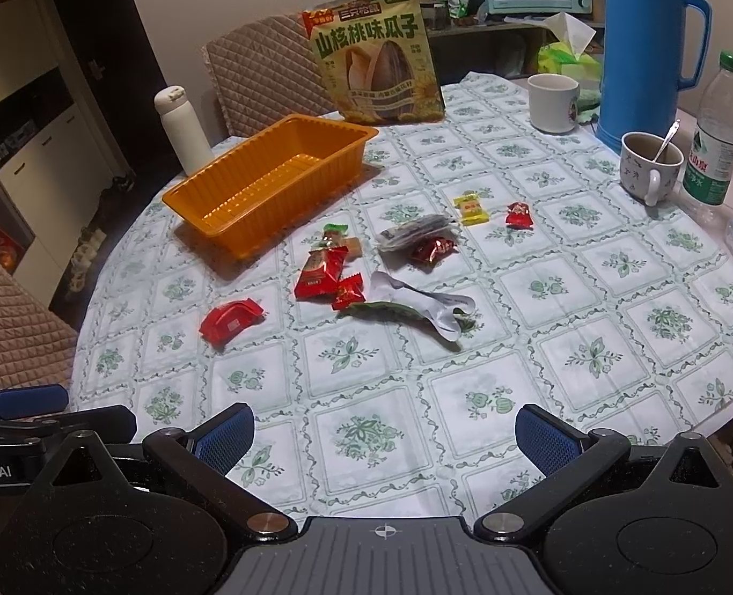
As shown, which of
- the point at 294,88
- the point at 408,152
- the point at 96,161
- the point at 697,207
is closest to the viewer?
the point at 697,207

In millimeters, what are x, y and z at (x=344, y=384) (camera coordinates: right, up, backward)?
(-19, -76, -345)

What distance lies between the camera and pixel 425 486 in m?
0.27

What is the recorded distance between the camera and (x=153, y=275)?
0.53 meters

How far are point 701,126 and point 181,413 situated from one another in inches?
25.40

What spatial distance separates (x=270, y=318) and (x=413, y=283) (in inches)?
6.09

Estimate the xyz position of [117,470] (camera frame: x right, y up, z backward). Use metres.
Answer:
(-0.050, -0.034, -0.063)

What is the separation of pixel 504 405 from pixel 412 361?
0.09 meters

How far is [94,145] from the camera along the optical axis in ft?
8.16

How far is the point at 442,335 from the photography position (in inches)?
13.47

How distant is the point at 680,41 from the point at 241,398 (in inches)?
27.78

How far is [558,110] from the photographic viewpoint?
0.53 metres

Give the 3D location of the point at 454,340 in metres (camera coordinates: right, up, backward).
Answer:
(0.076, -0.037, -0.342)

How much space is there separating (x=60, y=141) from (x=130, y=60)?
81.3 centimetres

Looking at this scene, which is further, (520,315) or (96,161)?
(96,161)

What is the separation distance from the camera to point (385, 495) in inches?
10.71

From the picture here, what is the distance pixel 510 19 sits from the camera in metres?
1.05

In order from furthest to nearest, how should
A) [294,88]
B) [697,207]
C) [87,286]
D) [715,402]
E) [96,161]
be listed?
[96,161] > [87,286] > [294,88] > [697,207] > [715,402]

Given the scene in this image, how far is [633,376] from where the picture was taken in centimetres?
28.1

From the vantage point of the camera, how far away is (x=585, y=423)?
0.27 meters

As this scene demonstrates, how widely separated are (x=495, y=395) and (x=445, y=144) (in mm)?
433

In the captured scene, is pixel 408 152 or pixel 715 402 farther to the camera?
pixel 408 152

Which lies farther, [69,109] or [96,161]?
[96,161]
